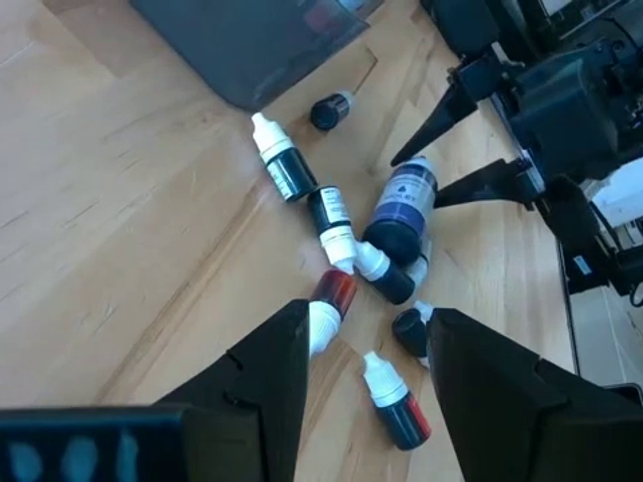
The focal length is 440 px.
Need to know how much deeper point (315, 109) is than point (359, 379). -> ~5.9 centimetres
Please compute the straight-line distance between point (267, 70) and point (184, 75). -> ~4.0 centimetres
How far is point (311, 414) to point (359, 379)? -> ~3.7 centimetres
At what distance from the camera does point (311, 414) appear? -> ~17.9 centimetres
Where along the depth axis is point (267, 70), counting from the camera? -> ~20.1 centimetres
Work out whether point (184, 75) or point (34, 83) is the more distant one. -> point (184, 75)
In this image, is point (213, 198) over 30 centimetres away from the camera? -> no
